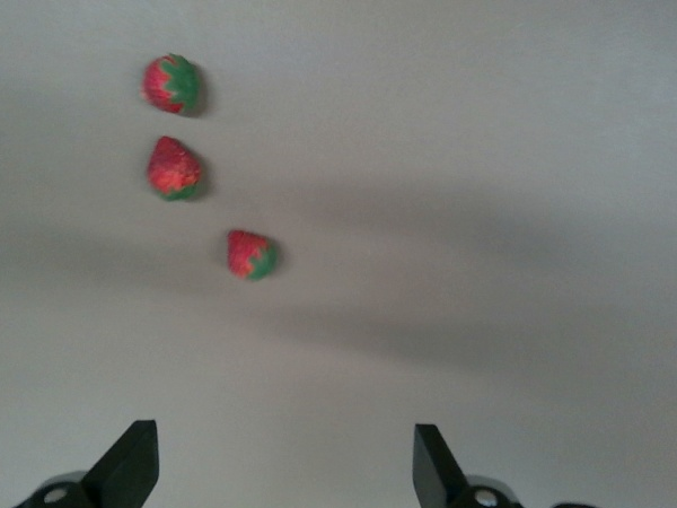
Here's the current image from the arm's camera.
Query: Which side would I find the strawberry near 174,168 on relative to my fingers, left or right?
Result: Horizontally, the strawberry near 174,168 is offset from the gripper to the left.
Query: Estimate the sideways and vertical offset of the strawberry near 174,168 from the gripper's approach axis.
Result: Aligning the claw with the strawberry near 174,168 in the end effector's frame takes 0.076 m to the left and 0.110 m up.
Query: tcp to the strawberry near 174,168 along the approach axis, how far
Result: Depth-wise, along the approach, the strawberry near 174,168 lies in front of the fingers by 0.114 m.
